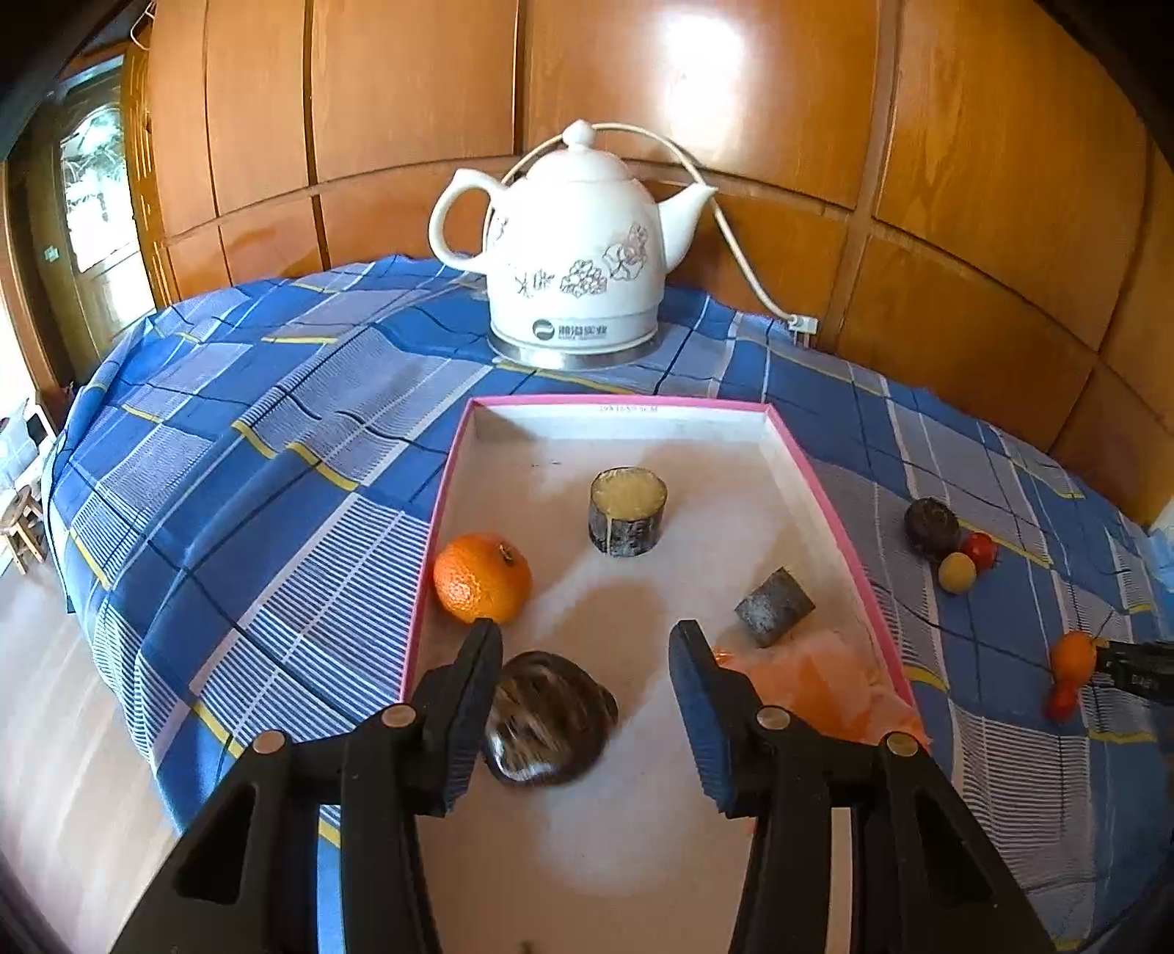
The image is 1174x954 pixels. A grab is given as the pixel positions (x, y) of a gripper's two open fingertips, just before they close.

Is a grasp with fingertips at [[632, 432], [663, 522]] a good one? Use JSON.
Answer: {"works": false, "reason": "finger_hits_object"}

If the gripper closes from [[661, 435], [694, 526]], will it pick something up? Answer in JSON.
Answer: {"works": false, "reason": "misses"}

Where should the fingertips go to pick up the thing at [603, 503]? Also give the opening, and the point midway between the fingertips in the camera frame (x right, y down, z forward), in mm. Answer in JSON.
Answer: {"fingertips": [[568, 515], [681, 532]], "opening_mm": 56, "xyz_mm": [20, 6, 220]}

